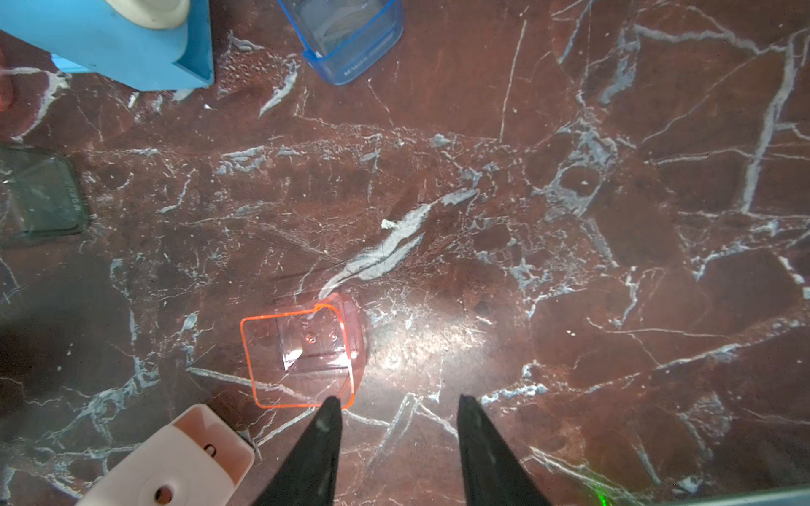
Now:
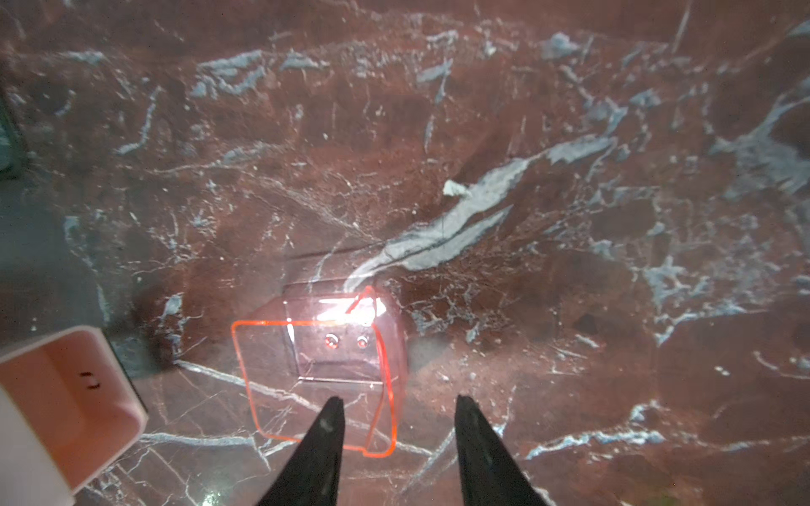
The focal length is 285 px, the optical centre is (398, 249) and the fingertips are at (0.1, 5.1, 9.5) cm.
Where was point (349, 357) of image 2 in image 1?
[324, 349]
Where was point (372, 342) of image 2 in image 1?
[340, 335]
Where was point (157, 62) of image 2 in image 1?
[194, 153]
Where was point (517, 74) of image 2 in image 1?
[418, 155]
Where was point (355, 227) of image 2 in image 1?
[325, 253]
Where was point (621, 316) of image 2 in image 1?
[502, 301]
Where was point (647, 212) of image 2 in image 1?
[504, 232]
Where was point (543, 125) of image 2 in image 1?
[436, 183]
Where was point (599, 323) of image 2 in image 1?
[490, 306]
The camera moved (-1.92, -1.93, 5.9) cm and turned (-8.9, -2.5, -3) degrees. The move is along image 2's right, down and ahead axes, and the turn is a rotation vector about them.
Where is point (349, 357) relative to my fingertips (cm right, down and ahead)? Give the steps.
Same point in image 1: (324, 349)
Lens distortion: small
With the camera's turn undone = (324, 349) rotated by (8.9, 2.5, 3) degrees = (336, 297)
Shift in y = 297 − 357 = -60 px
Pixels from centre = 297 − 249 = 48 px
Depth = (focal length × move down − pixels from centre × move ahead) / shift = (285 × (-1.93) − 48 × 5.9) / (-60) = (-550.05 − 283.2) / (-60) = -833.25 / (-60) = 13.9 cm
Right of the camera ≈ -2.4 cm
Down from the camera ≈ 4.9 cm
Offset = (right, down, depth) − fingertips = (-2.4, 4.9, 13.9) − (0.1, 5.1, 9.5) = (-2.5, -0.2, 4.4) cm
Between the fingers? no
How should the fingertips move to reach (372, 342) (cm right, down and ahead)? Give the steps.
Same point in image 1: (340, 335)
Lens distortion: small
With the camera's turn undone = (340, 335) rotated by (8.9, 2.5, 3) degrees = (351, 285)
Shift in y = 285 − 342 = -57 px
Pixels from centre = 285 − 249 = 36 px
Depth = (focal length × move down − pixels from centre × move ahead) / shift = (285 × (-1.93) − 36 × 5.9) / (-57) = (-550.05 − 212.4) / (-57) = -762.45 / (-57) = 13.4 cm
Right of the camera ≈ -1.2 cm
Down from the camera ≈ 4.1 cm
Offset = (right, down, depth) − fingertips = (-1.2, 4.1, 13.4) − (0.1, 5.1, 9.5) = (-1.3, -1.0, 3.9) cm
Between the fingers? no
